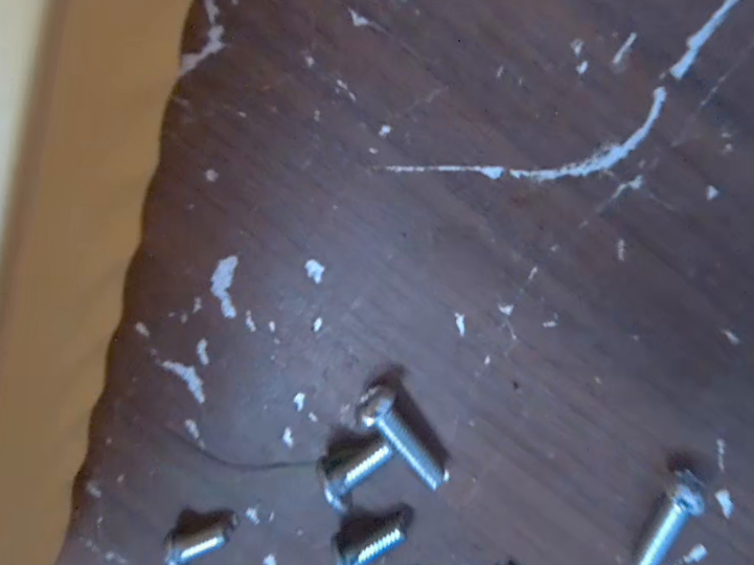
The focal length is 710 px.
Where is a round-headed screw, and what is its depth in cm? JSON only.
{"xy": [343, 471], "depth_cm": 15.1}
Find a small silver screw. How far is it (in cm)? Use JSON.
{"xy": [371, 536], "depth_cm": 15.6}
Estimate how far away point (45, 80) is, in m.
0.068
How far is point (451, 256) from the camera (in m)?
0.140
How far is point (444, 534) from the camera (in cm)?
15.6
